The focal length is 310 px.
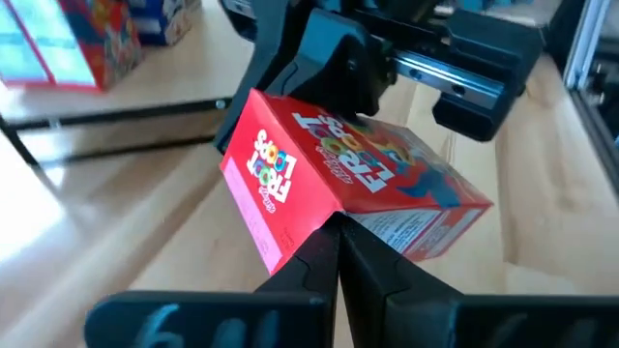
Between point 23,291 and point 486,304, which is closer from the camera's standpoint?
point 486,304

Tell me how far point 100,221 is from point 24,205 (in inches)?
2.47

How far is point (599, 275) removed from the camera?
0.22 meters

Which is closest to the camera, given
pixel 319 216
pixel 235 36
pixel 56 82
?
pixel 319 216

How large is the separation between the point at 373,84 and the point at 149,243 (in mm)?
182

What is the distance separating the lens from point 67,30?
0.23 m

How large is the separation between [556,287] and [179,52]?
16.00 inches

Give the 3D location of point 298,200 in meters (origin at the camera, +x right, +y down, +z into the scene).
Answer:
(-0.005, 0.009, 0.112)

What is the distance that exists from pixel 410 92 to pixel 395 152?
299 mm

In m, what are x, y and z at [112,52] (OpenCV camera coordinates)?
(-0.174, -0.109, 0.272)

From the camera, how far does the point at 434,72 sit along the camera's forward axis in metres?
0.14

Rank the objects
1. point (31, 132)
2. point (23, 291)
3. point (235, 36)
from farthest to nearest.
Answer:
point (235, 36) > point (31, 132) > point (23, 291)

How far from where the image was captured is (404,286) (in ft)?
0.20

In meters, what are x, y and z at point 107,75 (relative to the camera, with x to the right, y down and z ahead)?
(-0.177, -0.088, 0.269)

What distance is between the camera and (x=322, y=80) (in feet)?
0.48

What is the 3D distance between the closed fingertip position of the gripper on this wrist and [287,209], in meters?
0.02

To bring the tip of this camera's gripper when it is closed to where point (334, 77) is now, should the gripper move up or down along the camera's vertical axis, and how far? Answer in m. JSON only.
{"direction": "up", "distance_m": 0.066}

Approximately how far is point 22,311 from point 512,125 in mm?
469

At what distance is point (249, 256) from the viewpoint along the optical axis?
0.707ft

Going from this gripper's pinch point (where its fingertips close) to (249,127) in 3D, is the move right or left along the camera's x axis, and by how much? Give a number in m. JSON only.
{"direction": "left", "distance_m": 0.037}

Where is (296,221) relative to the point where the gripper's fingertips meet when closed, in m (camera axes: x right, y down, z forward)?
(-0.016, -0.003, 0.003)

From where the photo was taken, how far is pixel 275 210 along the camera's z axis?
12.1 centimetres

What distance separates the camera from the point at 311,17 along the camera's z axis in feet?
0.47

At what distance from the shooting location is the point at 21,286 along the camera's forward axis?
18.9cm

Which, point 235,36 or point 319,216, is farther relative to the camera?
point 235,36

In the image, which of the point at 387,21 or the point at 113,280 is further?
the point at 113,280

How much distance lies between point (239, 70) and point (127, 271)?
8.61 inches
